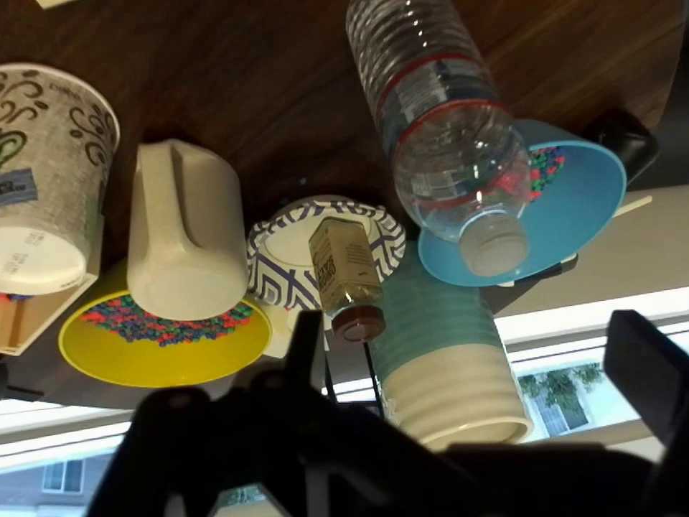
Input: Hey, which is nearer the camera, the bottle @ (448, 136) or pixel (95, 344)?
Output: the bottle @ (448, 136)
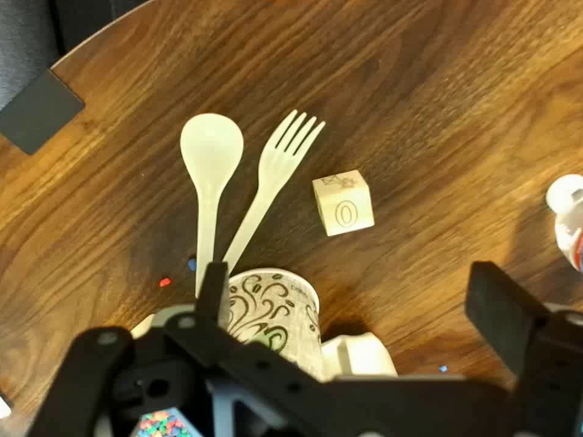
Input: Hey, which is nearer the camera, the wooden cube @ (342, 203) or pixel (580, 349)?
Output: pixel (580, 349)
